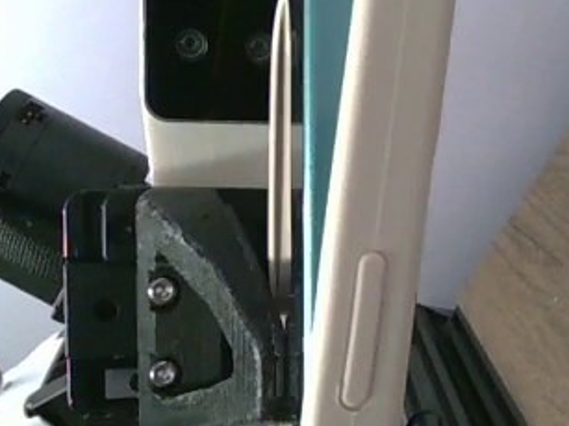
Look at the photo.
Distance of the surface at (451, 106) relative to the surface at (312, 356)? Tell me briefly.
Roughly 60 cm.

How far off is the surface at (75, 252) from whoever took this picture? Tell me briefly.
Estimated at 20 cm.

Of the surface at (23, 288) and the surface at (451, 106), is the latter farther from the camera? Reply YES or NO.
YES

Tell me the distance from the camera to the surface at (380, 267). Answer in a sentence.
The surface at (380, 267) sits about 8 cm away.

Tell me which of the surface at (37, 104) and the surface at (312, 356) is more distant from the lens. Answer in a sentence.
That's the surface at (37, 104).

Tell me if the surface at (430, 8) is beyond 3.1 cm from the camera. Reply YES or NO.
YES

How long would a straight line from the surface at (380, 267) to the surface at (23, 288) be? Tell me briefly.
25 cm

